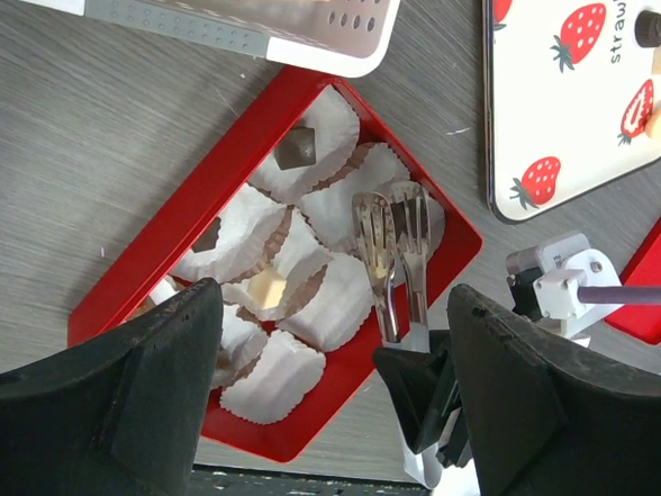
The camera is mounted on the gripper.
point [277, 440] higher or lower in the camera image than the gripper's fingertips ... lower
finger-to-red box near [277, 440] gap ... 0.31 m
